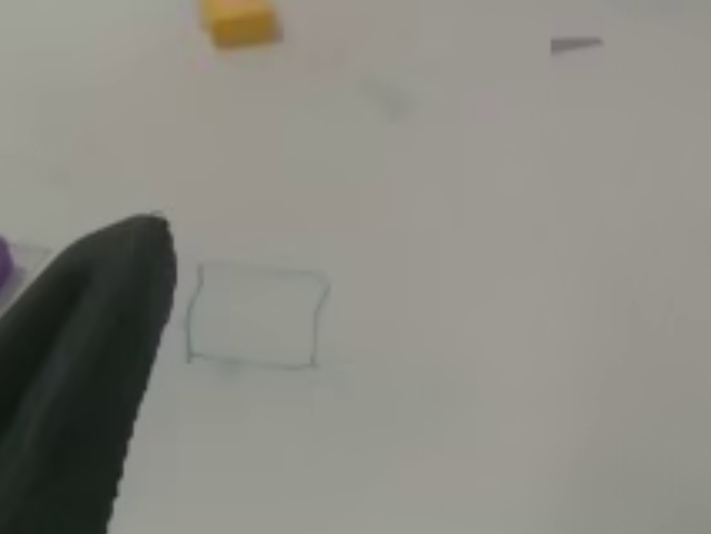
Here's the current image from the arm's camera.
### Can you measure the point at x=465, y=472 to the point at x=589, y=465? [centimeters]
Roughly 4.3 cm

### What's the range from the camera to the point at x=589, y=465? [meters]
Roughly 0.363 m

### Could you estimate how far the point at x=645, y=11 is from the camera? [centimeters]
Roughly 56.7 cm

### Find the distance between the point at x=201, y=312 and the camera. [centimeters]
Roughly 41.5 cm

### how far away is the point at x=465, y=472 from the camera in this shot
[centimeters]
Roughly 36.2 cm

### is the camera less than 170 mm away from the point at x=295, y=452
No

